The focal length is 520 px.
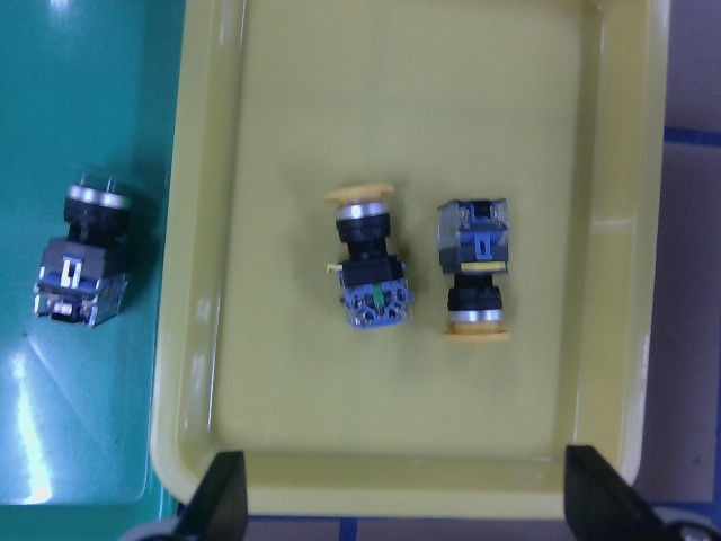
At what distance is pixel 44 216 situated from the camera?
0.908 ft

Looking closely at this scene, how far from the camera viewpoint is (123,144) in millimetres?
282

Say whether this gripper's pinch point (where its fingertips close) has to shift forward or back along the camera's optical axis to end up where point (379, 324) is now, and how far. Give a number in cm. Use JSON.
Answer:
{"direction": "forward", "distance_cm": 11.4}

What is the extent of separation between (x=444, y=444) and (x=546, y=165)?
176mm

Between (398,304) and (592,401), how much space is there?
13.4 centimetres

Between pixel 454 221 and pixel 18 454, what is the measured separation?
0.26 m

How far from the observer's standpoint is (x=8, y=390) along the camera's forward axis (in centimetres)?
27.5

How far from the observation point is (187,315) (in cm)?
26.2

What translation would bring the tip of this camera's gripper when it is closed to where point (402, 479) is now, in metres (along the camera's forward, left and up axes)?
(0.124, -0.010, -0.055)

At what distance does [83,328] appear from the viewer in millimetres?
279

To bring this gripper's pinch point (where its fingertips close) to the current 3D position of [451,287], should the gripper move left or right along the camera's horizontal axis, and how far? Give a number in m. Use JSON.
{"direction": "right", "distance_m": 0.037}

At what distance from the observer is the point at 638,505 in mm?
112

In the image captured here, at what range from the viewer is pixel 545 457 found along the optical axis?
12.29 inches

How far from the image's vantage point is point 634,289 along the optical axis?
292mm

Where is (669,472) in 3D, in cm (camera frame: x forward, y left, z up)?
(32.6, -19.2, -12.6)

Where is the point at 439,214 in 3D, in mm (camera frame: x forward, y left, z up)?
(295, -43, 31)

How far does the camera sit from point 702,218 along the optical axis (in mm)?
328

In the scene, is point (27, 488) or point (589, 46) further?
point (589, 46)

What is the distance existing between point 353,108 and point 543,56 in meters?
0.12

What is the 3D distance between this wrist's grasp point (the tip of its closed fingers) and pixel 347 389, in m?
0.14

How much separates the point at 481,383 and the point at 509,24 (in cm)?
21.3

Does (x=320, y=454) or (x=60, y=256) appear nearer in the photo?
(x=60, y=256)

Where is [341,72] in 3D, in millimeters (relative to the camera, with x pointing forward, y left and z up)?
(297, 12, 112)

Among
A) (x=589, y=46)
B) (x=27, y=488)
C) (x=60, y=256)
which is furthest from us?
(x=589, y=46)

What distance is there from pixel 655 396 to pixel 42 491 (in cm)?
35.7

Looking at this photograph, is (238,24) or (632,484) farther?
(632,484)

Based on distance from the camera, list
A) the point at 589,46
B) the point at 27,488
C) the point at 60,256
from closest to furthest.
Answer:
the point at 60,256
the point at 27,488
the point at 589,46
